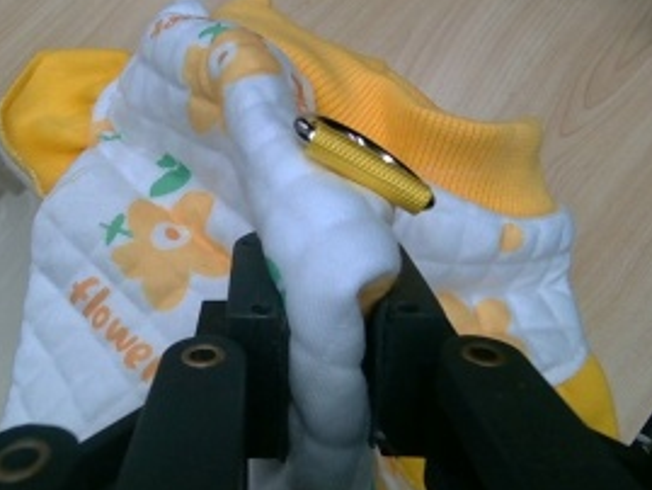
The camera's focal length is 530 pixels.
Checking: how far is the little flower shirt @ (x=161, y=243) from my camera right now? I need it in m. Round it. Number only.
0.11
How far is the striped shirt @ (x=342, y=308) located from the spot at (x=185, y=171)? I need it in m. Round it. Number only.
Can't see any striped shirt.
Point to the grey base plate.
Not visible.
